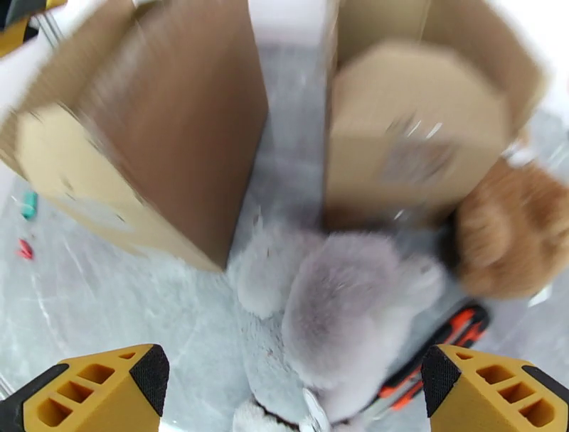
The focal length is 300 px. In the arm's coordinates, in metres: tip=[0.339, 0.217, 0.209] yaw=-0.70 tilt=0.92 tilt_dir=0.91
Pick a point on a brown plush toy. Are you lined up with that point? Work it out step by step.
Brown plush toy: pixel (512, 221)
Where the gripper would land, going straight down: (307, 355)
Error right in the image ≈ 0.184 m
Error up in the image ≈ 0.089 m
Image right, in the arm's axes = (cos(yaw), sin(yaw)) = (cos(-0.70), sin(-0.70)) = (0.765, -0.644)
Image up, in the arm's axes = (-sin(yaw), cos(yaw)) = (0.644, 0.765)
Move = error right × image right + error up × image up = 0.184 × (0.765, -0.644) + 0.089 × (0.644, 0.765) = (0.198, -0.050) m
New position = tip + move = (0.339, 0.217) + (0.198, -0.050) = (0.537, 0.167) m
Length of the move = √(0.198² + (-0.050)²) = 0.204 m
Lined up (within 0.02 m)? 0.204 ≥ 0.02, so no
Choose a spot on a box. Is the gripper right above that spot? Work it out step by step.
Box: pixel (437, 83)
Where the gripper would land, going straight down: (307, 355)
Error right in the image ≈ 0.094 m
Error up in the image ≈ 0.156 m
Image right, in the arm's axes = (cos(yaw), sin(yaw)) = (cos(-0.70), sin(-0.70)) = (0.765, -0.644)
Image up, in the arm's axes = (-sin(yaw), cos(yaw)) = (0.644, 0.765)
Move = error right × image right + error up × image up = 0.094 × (0.765, -0.644) + 0.156 × (0.644, 0.765) = (0.172, 0.059) m
New position = tip + move = (0.339, 0.217) + (0.172, 0.059) = (0.511, 0.276) m
Length of the move = √(0.172² + 0.059²) = 0.182 m
Lined up (within 0.02 m)? 0.182 ≥ 0.02, so no
